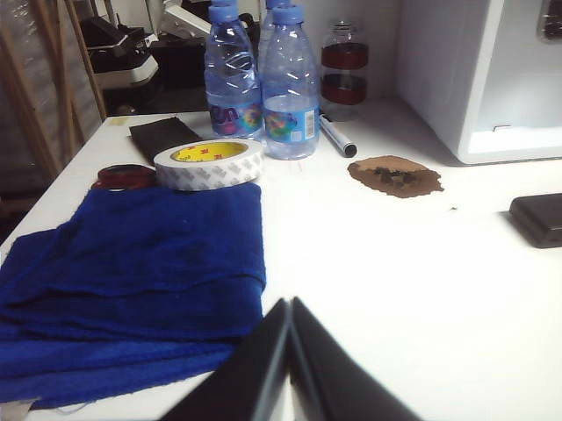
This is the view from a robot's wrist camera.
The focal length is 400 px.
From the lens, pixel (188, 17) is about 128.5 inches away.
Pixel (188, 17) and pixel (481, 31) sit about 132.9 inches from each other.
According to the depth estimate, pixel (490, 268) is 12.1 inches from the camera.
